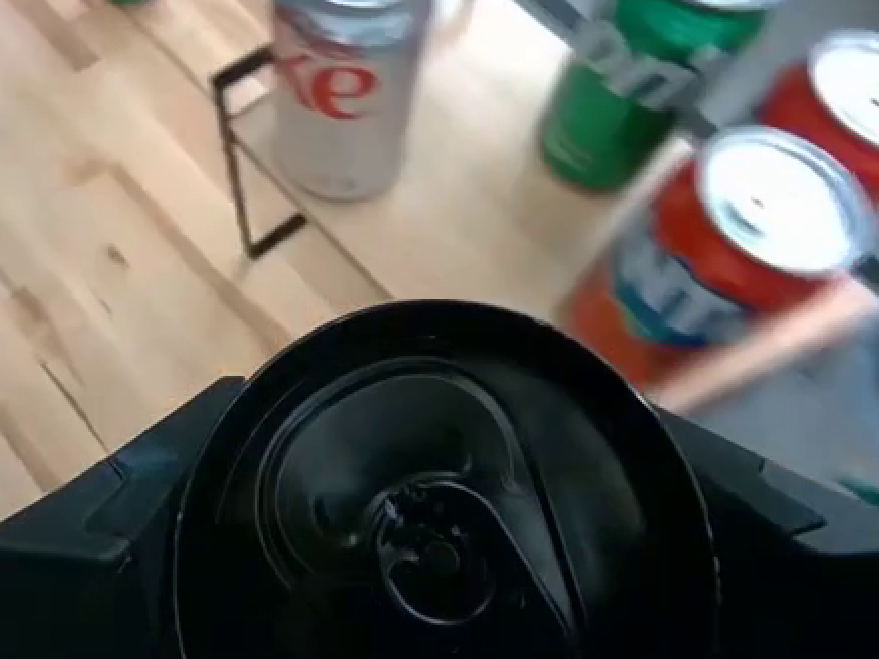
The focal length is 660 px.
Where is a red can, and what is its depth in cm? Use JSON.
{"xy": [757, 226], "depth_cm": 20.3}
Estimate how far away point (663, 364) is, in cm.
26.0
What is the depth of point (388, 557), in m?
0.070
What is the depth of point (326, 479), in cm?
7.6
